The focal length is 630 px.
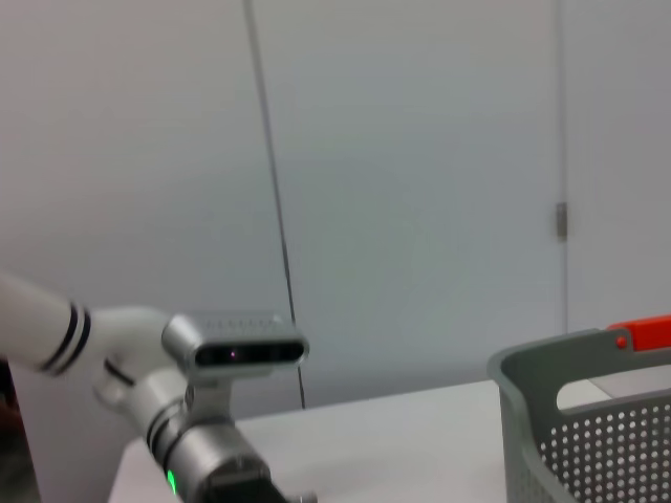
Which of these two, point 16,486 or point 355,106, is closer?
point 355,106

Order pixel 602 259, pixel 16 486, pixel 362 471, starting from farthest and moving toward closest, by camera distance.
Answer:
pixel 16 486 > pixel 602 259 > pixel 362 471

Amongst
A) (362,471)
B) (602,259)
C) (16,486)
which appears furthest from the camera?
(16,486)

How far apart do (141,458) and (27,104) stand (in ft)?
1.380

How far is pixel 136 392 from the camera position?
47.4 cm

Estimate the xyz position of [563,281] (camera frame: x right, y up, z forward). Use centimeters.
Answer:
(29.1, -3.5, 83.9)

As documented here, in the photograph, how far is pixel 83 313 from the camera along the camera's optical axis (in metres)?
0.458

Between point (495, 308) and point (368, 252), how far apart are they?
7.45 inches

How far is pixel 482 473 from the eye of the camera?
2.068 ft

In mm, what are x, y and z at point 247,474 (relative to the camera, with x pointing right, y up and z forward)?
(-63, -148, 430)

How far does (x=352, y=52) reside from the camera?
2.421 ft

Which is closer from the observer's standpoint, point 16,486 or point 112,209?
point 112,209

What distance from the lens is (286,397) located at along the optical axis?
0.853m

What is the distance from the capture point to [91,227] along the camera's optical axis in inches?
30.20

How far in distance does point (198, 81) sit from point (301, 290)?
0.282m

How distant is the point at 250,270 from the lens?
79.9 centimetres

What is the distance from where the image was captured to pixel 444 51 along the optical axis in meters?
0.747

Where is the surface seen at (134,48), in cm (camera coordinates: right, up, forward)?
(-23.1, 23.0, 71.5)

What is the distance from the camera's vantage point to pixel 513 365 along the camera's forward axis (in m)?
0.462

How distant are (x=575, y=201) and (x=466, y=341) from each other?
0.228 metres

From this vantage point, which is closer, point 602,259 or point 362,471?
point 362,471

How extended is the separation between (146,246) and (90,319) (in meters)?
0.329

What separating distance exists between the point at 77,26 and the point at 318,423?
527 millimetres
